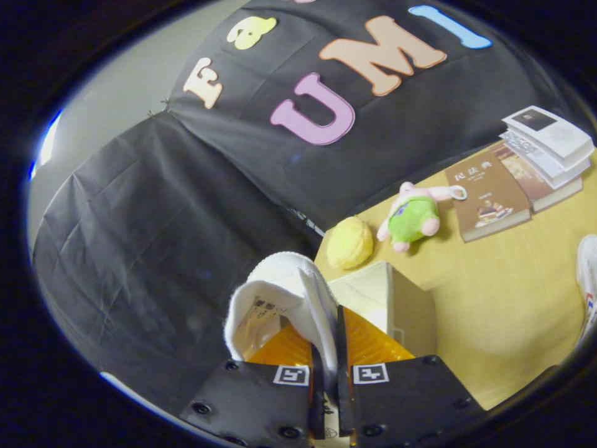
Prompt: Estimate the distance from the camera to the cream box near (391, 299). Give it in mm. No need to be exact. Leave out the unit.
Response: 219

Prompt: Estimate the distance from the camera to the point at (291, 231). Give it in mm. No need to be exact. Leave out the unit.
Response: 1025

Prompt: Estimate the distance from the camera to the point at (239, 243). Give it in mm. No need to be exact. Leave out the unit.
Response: 853

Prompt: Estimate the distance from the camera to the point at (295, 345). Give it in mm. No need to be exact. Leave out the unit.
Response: 90

